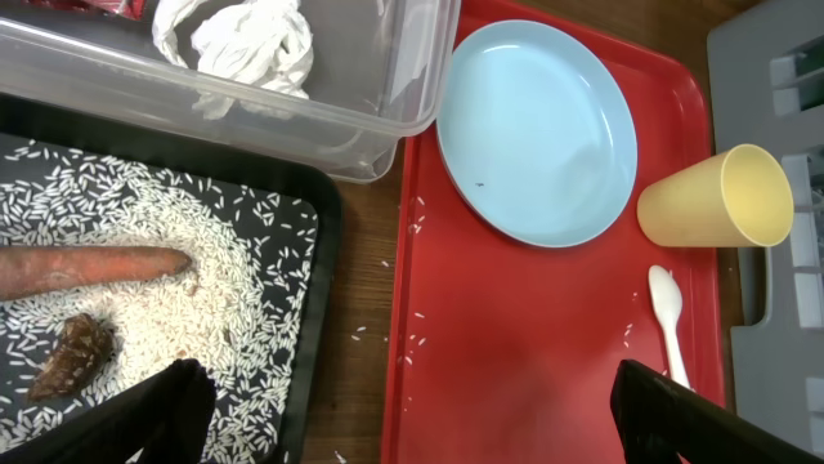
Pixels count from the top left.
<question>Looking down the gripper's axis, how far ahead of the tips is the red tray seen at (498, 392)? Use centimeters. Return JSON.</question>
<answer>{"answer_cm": 14.9}</answer>
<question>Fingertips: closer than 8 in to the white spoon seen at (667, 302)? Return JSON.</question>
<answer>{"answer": false}</answer>
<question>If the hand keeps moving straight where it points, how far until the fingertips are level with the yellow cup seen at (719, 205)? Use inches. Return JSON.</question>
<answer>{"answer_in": 7.7}</answer>
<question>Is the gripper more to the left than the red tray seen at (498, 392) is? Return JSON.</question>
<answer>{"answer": true}</answer>
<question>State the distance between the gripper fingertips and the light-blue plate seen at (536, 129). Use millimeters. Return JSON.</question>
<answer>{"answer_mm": 294}</answer>
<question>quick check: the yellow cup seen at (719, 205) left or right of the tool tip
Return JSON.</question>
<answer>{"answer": "right"}</answer>
